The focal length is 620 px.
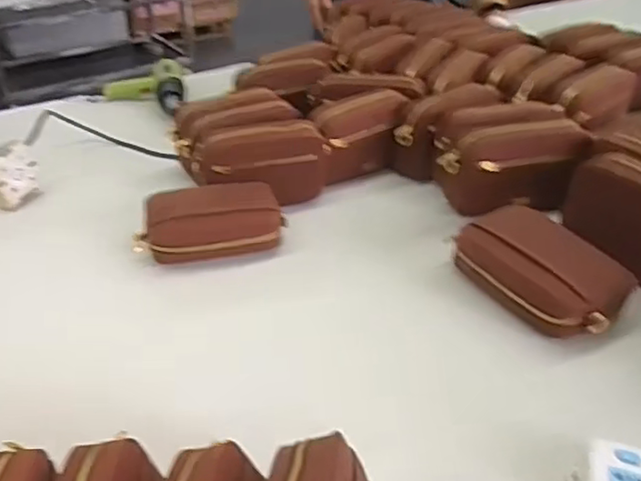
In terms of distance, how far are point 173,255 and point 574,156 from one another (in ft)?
1.831

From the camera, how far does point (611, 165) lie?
815 millimetres

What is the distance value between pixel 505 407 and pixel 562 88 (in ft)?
1.886

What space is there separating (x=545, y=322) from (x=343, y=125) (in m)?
0.402

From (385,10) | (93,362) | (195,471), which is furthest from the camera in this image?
(385,10)

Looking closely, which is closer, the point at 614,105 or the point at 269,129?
the point at 269,129

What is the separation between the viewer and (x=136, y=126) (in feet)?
3.793

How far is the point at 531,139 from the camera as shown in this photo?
906mm

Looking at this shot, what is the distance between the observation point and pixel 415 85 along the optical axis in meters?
1.092

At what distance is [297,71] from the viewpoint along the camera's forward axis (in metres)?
1.093

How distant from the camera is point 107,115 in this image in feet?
3.937

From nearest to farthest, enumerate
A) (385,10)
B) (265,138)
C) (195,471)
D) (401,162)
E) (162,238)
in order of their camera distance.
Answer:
(195,471) < (162,238) < (265,138) < (401,162) < (385,10)

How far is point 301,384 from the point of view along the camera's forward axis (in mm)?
738

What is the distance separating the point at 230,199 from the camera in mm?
832

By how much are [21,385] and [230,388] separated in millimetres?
253

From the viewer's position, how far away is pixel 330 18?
4.898 feet

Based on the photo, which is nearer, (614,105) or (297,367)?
(297,367)

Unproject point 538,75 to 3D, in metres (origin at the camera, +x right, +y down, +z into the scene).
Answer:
(0.329, -0.253, 1.052)

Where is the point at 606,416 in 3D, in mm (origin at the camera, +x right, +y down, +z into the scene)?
(305, 194, 730)

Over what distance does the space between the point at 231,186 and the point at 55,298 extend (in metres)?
0.274

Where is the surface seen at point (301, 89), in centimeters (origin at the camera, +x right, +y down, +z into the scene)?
(-3.9, -26.2, 110.7)

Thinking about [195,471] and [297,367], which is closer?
[195,471]

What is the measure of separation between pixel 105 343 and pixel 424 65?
71.6 centimetres
